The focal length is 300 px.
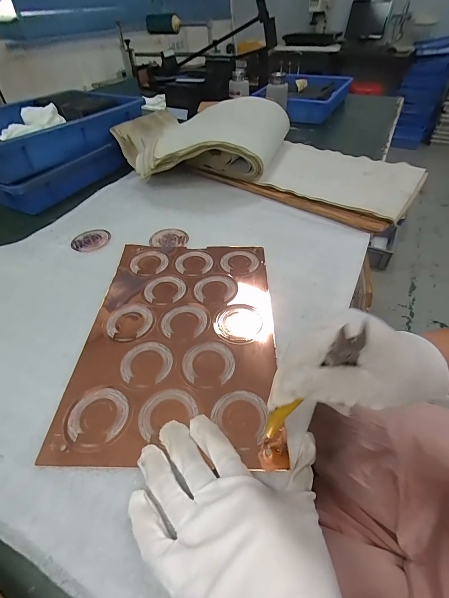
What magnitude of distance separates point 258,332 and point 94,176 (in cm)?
48.0

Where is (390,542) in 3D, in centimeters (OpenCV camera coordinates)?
(22.0, 32.3, 39.7)

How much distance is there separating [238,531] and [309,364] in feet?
0.371

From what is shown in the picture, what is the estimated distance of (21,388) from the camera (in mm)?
296

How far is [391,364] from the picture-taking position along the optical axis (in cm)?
19.3

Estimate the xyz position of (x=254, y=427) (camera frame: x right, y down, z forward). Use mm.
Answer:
(26, 114, 265)

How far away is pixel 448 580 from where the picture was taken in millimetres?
286

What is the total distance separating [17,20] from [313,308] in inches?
81.48

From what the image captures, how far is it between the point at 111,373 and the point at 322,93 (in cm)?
94.8

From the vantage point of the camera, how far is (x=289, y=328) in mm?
343

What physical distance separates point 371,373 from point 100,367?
0.253 metres

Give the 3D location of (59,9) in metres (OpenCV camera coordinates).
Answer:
(-0.834, -1.461, 1.508)

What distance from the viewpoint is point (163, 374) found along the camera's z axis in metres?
0.303

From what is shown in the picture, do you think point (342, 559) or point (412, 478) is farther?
point (412, 478)

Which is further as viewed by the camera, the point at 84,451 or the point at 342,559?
the point at 342,559

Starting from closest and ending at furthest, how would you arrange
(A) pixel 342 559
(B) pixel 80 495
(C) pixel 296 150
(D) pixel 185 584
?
(D) pixel 185 584 → (B) pixel 80 495 → (A) pixel 342 559 → (C) pixel 296 150

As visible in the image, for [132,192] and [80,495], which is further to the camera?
[132,192]

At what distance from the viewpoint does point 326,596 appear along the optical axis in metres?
0.166

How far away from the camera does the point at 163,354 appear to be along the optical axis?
1.048 feet

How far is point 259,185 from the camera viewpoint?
0.558 metres

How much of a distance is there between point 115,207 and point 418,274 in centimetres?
149.4

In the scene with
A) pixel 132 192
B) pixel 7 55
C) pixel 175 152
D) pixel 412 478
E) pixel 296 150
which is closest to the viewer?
pixel 412 478

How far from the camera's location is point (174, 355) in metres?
0.318
